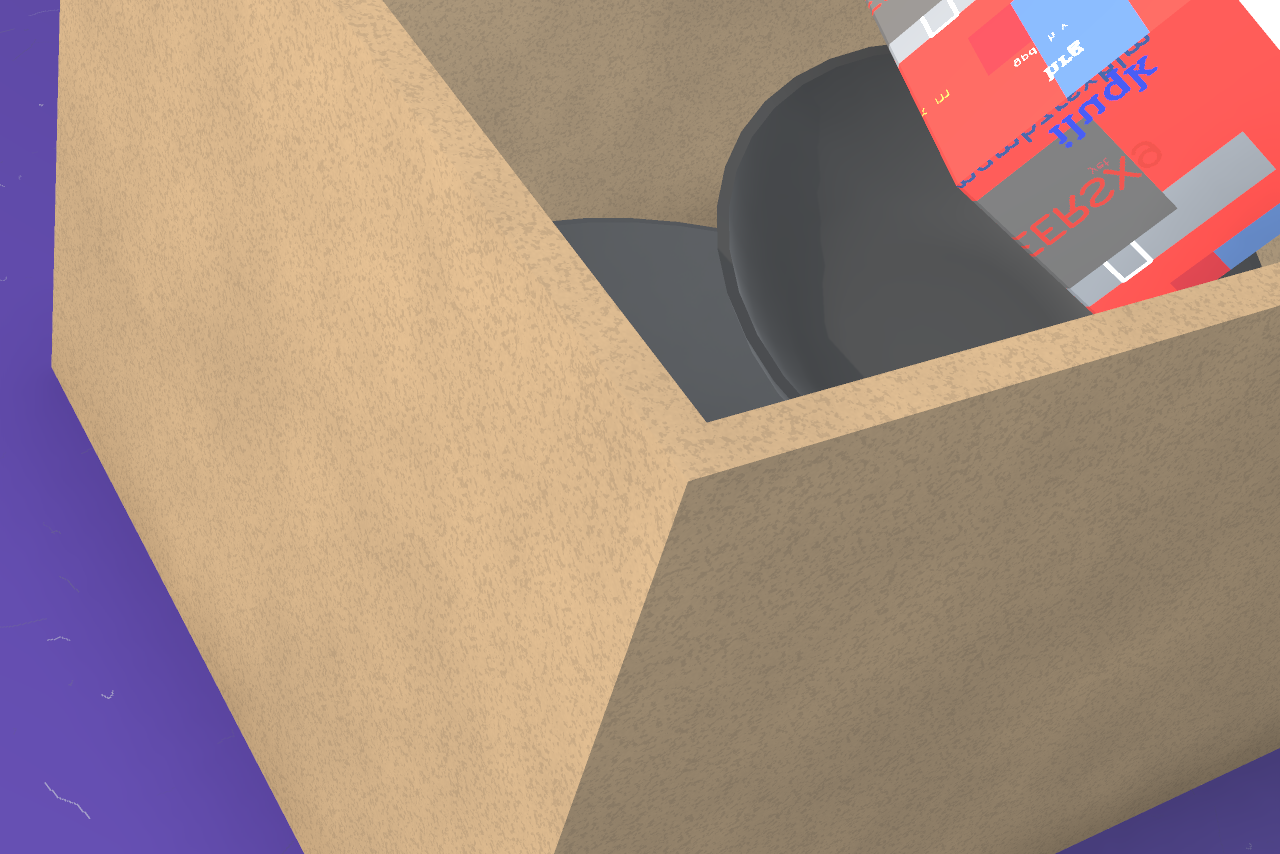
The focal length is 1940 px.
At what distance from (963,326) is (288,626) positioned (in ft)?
0.632

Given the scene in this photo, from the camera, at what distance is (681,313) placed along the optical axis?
23.16 inches

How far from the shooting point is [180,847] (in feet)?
1.549

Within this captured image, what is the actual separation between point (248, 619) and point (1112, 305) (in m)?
0.218

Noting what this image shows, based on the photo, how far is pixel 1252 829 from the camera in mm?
554

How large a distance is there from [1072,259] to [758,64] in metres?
0.239

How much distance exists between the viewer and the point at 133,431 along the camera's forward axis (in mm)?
518

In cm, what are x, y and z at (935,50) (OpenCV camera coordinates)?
(6.4, -8.1, 41.7)

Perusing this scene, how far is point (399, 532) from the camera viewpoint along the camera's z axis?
381mm

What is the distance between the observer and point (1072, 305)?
523 mm

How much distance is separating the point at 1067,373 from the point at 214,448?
0.223 m

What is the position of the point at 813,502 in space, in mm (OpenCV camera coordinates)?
(28, 12, 311)

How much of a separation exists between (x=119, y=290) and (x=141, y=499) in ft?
0.201

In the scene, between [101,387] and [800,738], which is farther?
[101,387]

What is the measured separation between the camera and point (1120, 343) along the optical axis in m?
0.333

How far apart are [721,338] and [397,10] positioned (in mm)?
139

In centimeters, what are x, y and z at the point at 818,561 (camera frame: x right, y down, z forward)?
(3.0, 2.3, 32.7)

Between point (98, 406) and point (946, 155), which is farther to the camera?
point (98, 406)

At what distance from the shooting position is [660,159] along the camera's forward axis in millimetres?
638

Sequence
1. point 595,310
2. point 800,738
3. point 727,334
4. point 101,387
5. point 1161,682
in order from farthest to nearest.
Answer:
point 727,334
point 101,387
point 1161,682
point 800,738
point 595,310

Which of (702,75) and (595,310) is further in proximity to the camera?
(702,75)

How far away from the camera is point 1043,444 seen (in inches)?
13.43

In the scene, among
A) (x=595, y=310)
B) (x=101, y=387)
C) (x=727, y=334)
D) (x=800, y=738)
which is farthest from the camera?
(x=727, y=334)
